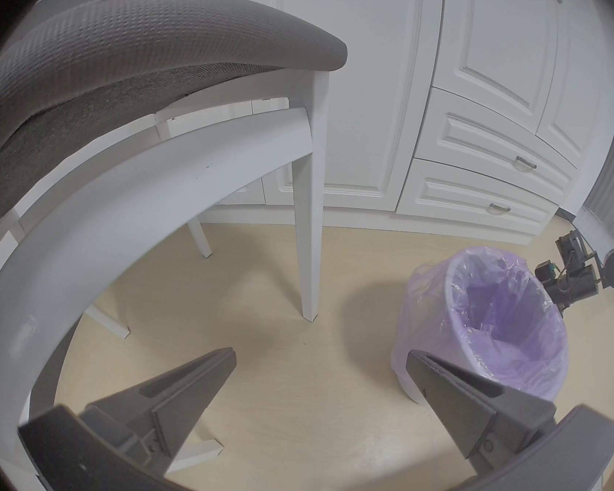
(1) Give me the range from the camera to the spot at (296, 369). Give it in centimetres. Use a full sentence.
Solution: The depth of the spot at (296, 369) is 32.7cm.
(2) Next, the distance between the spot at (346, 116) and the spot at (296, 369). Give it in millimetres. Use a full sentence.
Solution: A string stretched from the spot at (346, 116) to the spot at (296, 369) would measure 556mm.
